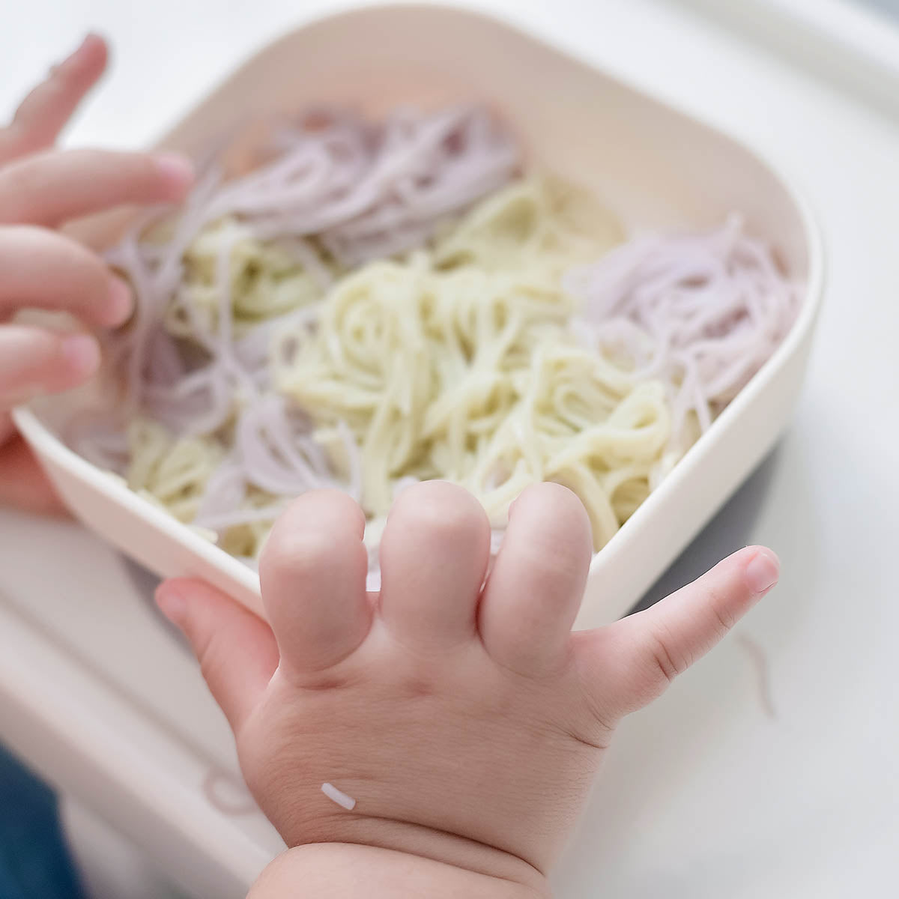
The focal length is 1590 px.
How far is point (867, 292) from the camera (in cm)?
33.9
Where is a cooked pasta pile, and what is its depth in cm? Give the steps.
Pixel: (419, 333)
Opposite edges: (112, 350), (791, 312)
Size in pixels = √((791 − 112)² + (350 − 312)²) = 680 px
True size ≈ 13.5 cm
Depth = focal length × true size ÷ size in pixels = 1590 × 13.5 ÷ 680 = 31.6 cm
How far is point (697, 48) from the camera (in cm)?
38.8
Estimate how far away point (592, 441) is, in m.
0.286
